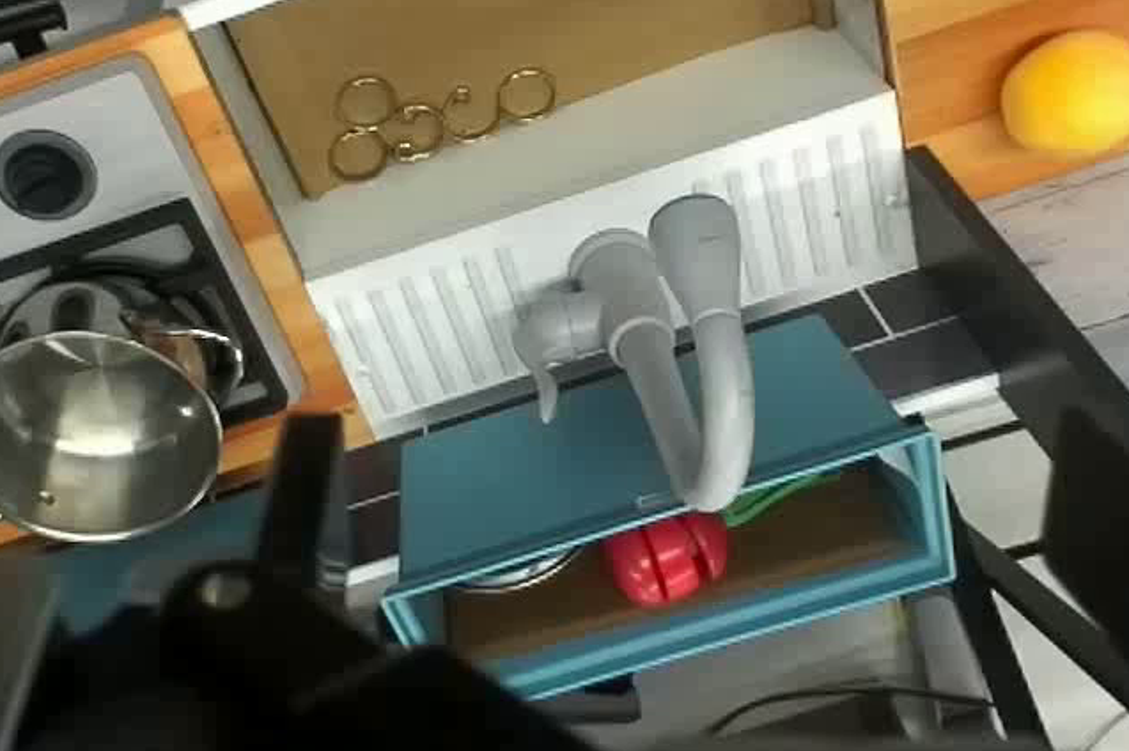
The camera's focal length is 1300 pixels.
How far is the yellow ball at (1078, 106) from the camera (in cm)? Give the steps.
Real size: about 6.4 cm
Edge pixels: (1054, 35), (1095, 156)
Size in pixels = sqrt((1095 - 1054)^2 + (156 - 35)^2) = 128 px
Depth = focal length * real size / size in pixels = 1300 * 6.4 / 128 = 65.0 cm
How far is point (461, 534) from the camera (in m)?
0.63
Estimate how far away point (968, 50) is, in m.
0.65
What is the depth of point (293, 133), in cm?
73.8
